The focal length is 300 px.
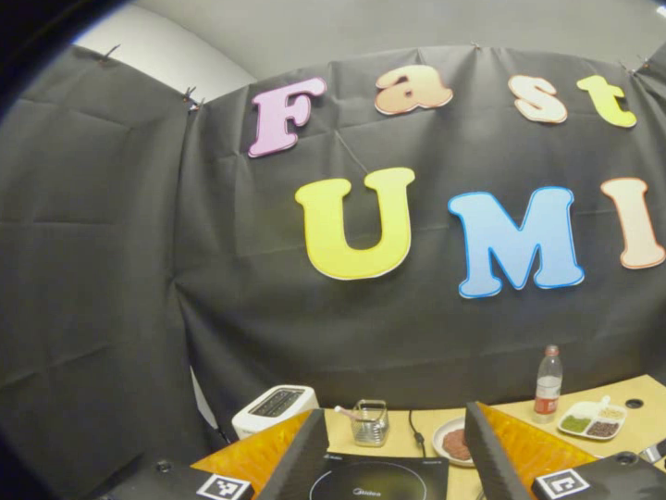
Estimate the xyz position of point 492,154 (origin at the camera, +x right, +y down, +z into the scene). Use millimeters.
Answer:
(431, -322, 708)

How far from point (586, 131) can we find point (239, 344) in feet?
4.582

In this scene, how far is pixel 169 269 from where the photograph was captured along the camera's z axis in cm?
101.2

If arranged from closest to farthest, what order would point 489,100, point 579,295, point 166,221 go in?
1. point 579,295
2. point 489,100
3. point 166,221

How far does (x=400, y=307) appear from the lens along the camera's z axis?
0.752 meters

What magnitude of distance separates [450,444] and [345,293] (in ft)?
1.715

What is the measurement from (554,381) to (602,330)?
26.7 centimetres

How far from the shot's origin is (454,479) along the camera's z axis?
0.382 metres

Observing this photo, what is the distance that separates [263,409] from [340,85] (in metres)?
1.108

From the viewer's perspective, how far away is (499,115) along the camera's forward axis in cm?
70.3

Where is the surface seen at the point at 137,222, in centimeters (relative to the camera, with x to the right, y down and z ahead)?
(-72.0, -13.2, 90.5)

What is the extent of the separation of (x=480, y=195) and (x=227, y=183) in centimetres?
82.7

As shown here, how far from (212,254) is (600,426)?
50.34 inches

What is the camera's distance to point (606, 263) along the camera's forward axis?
0.553 m

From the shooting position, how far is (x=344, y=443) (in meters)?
0.594

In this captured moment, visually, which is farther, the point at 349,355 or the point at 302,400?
the point at 349,355

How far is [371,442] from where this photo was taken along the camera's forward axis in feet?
1.859

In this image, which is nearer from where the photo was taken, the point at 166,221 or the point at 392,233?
the point at 392,233

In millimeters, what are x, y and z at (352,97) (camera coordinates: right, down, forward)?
(40, -578, 869)

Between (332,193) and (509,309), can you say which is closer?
(509,309)

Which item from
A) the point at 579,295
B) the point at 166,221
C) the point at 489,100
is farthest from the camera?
the point at 166,221

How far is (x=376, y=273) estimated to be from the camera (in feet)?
2.574

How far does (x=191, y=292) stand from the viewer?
1008mm
